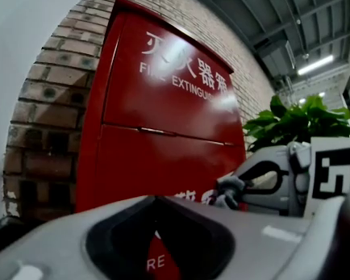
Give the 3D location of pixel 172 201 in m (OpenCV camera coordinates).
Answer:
(-0.001, 0.052, 0.099)

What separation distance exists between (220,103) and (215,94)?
0.066 ft

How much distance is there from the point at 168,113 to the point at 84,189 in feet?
0.416

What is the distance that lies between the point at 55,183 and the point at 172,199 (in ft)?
0.916

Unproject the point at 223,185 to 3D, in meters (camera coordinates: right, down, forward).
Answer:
(0.077, 0.072, 0.187)

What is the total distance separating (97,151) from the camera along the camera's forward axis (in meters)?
0.097

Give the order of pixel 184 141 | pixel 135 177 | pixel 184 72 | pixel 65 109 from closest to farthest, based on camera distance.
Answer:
pixel 135 177 < pixel 184 141 < pixel 184 72 < pixel 65 109

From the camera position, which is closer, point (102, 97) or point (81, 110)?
point (102, 97)

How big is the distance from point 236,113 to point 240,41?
2558 mm

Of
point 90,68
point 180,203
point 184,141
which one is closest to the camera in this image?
point 180,203

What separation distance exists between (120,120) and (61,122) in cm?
23.3

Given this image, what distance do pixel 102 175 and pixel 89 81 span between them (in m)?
0.308

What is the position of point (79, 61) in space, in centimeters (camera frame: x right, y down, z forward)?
(-26.8, -23.3, 24.7)

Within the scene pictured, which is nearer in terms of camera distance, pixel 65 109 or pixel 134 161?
pixel 134 161

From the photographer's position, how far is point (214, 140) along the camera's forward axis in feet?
0.706

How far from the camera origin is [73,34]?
231 mm

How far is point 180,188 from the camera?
0.498 ft

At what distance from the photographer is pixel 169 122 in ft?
0.513

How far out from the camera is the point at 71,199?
0.665 ft

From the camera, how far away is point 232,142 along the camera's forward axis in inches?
10.19

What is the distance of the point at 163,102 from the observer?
0.154 metres

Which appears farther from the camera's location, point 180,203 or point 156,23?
point 156,23

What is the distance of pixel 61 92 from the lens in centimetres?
21.4
